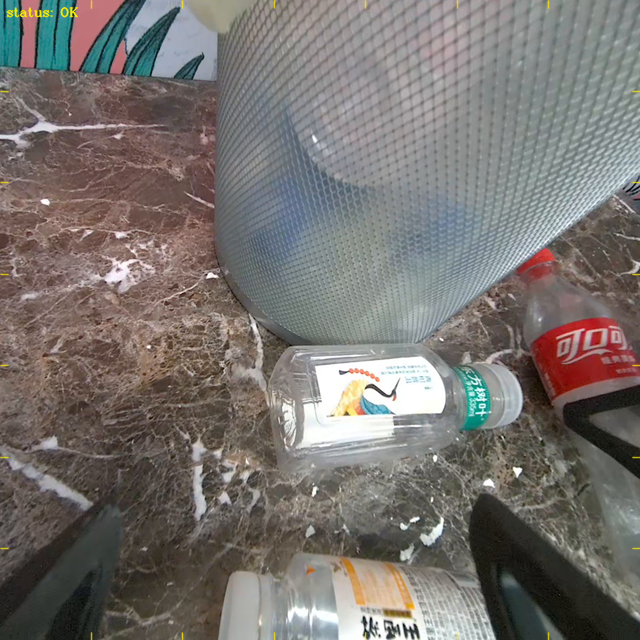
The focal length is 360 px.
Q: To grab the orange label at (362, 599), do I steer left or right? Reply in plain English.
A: Relative to the end effector, the orange label at (362, 599) falls on the right.
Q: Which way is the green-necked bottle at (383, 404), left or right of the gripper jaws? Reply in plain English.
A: The green-necked bottle at (383, 404) lies to the gripper's right.
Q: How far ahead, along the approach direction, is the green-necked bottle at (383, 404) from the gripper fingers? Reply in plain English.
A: Counting only the direction the gripper points, the green-necked bottle at (383, 404) is ahead of the jaw tips by 8.7 centimeters.
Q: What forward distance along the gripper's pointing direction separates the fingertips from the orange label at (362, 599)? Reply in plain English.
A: To be level with the orange label at (362, 599), the gripper must still advance 2.1 centimeters.
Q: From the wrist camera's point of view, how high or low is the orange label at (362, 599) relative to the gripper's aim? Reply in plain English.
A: The TCP, moving up or down in the tool frame to center on the orange label at (362, 599), needs to go 8.1 centimeters down.
